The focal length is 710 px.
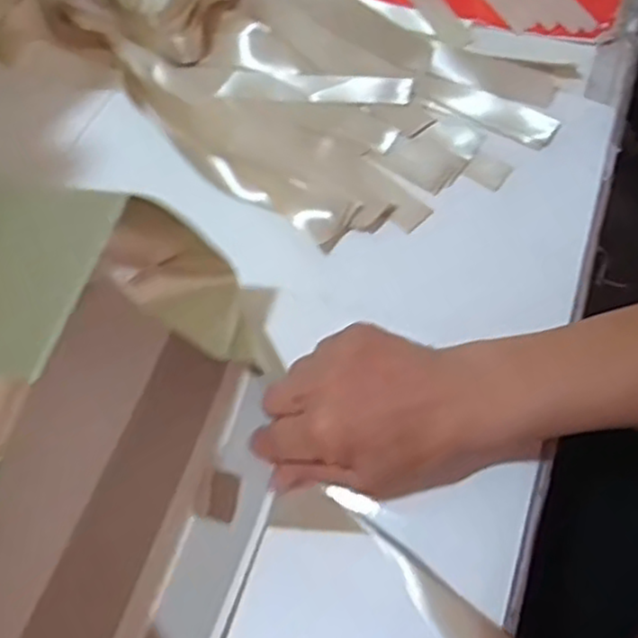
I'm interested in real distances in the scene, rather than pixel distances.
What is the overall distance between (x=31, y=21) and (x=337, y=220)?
12.56 inches

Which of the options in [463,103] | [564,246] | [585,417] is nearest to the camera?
[585,417]

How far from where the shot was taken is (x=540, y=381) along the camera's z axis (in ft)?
1.13

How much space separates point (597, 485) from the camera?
1.541 ft

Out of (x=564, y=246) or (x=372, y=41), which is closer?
(x=564, y=246)

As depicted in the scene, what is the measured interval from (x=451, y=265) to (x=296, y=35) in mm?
235

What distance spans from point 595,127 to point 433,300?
0.17 metres

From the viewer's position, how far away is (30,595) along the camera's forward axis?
41.7 cm

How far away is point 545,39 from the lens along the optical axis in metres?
0.50

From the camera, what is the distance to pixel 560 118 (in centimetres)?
46.6

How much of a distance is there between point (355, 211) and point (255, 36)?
0.20 m

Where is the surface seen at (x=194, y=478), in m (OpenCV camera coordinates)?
(-0.061, 0.081, 0.427)

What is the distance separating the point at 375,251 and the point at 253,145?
0.12m

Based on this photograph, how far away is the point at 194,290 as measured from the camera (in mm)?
406

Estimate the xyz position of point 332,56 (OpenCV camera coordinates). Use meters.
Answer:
(0.010, -0.201, 0.526)

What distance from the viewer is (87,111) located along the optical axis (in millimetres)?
533

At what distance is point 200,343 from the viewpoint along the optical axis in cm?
40.5

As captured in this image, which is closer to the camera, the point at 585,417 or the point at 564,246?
the point at 585,417

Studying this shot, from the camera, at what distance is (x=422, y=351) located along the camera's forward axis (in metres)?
0.37

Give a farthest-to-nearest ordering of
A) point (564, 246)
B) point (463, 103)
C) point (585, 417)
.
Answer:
point (463, 103) → point (564, 246) → point (585, 417)

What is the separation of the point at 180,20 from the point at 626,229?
84.7 cm

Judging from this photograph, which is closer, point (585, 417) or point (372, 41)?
point (585, 417)

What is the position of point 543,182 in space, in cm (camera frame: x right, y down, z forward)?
(15.0, -9.1, 45.0)
